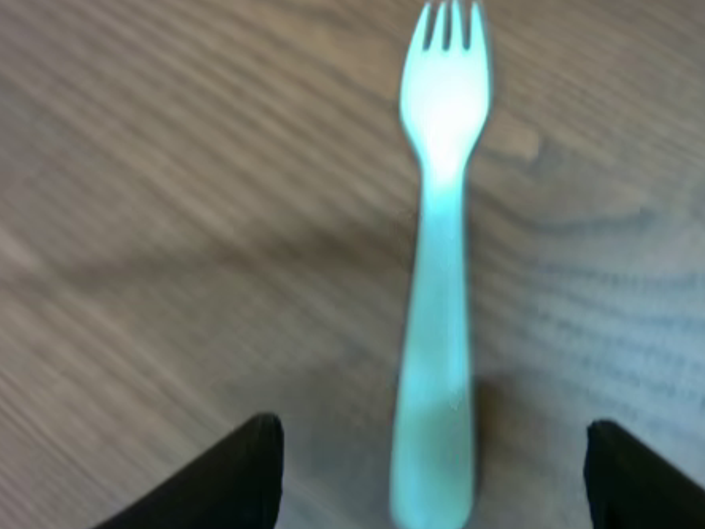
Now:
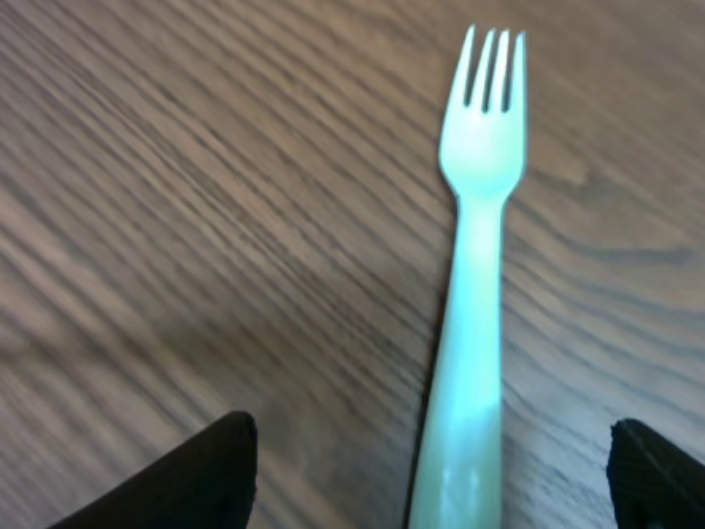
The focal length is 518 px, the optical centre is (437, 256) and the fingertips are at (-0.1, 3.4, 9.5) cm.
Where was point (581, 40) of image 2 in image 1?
out of view
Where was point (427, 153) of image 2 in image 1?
[376, 148]
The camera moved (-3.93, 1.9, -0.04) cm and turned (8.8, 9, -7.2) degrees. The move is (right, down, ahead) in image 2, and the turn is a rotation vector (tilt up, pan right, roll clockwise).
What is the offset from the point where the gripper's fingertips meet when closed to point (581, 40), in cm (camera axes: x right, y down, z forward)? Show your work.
Same point in image 1: out of view, so can't triangulate
Depth by eye ≈ 18.2 cm
Right of the camera = (x - centre x) · depth / focal length = (581 - 437) · 18.2 / 518 = 5.1 cm
Down from the camera = (y - centre y) · depth / focal length = (40 - 256) · 18.2 / 518 = -7.6 cm
From the fingertips = (right, down, depth) - fingertips = (5.1, -7.6, 18.2) - (-0.1, 3.4, 9.5) = (5.2, -11.0, 8.7) cm
If I closed now, would that point be between the fingertips? no
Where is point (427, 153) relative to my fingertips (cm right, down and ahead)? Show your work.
Same point in image 1: (376, 148)
Lens distortion: small
Without the rotation = (376, 148) rotated by (-8.8, -9, 7.2) degrees = (303, 215)
Shift in x = 303 - 427 = -124 px
Pixels from centre = 303 - 437 = -134 px
Depth = (focal length · move right - pixels from centre · move ahead) / shift = (518 · (-3.93) - (-134) · (-0.04)) / (-124) = (-2035.74 - 5.36) / (-124) = -2041.1 / (-124) = 16.5 cm
Right of the camera = (x - centre x) · depth / focal length = (427 - 437) · 16.5 / 518 = -0.3 cm
Down from the camera = (y - centre y) · depth / focal length = (153 - 256) · 16.5 / 518 = -3.3 cm
From the fingertips = (right, down, depth) - fingertips = (-0.3, -3.3, 16.5) - (-0.1, 3.4, 9.5) = (-0.2, -6.7, 7.0) cm
If I closed now, would that point be between the fingertips? no
